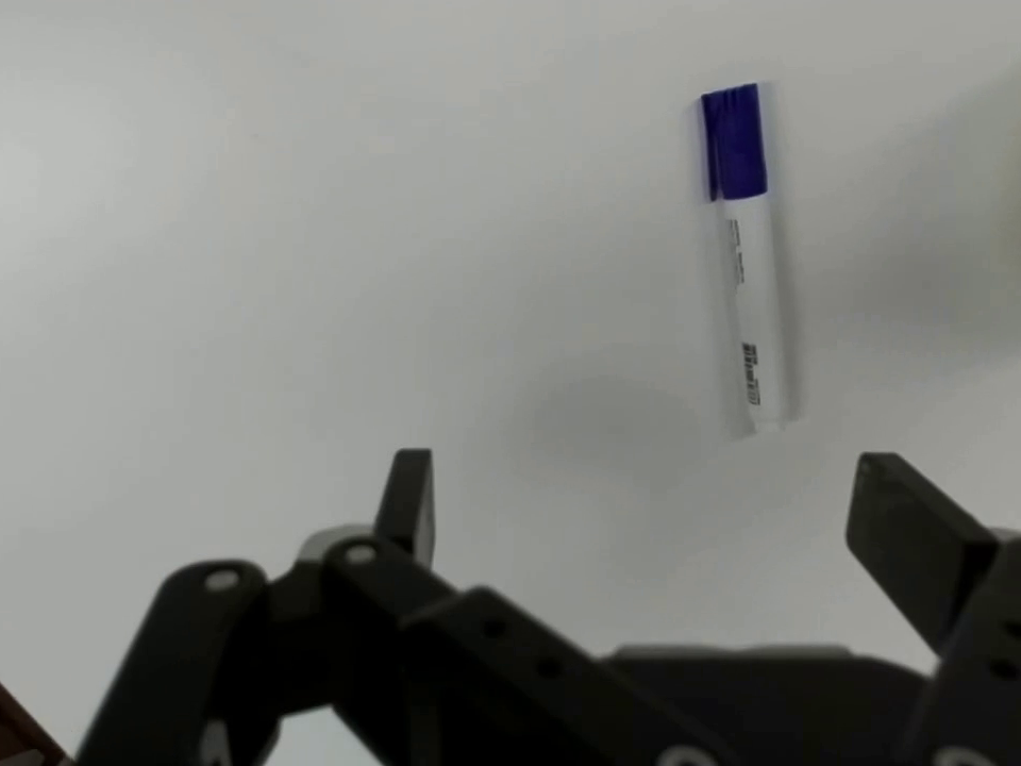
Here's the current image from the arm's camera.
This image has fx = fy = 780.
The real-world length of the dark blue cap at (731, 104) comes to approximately 3.7 cm.
